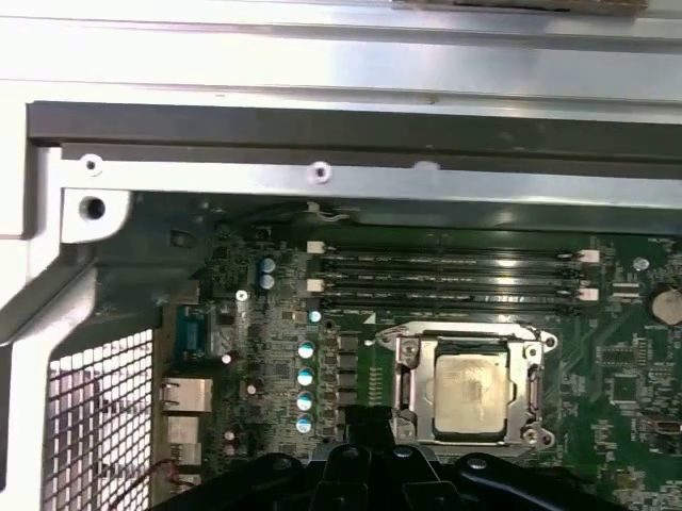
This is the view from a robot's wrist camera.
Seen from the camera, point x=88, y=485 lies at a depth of 15 centimetres.
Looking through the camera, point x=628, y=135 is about 9 centimetres away.
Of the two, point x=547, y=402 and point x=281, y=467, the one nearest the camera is point x=281, y=467.
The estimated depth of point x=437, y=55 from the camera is 27 centimetres.
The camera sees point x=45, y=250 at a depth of 9 centimetres.
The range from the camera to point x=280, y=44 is 27 centimetres.
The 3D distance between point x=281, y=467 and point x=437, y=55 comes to 26 centimetres.
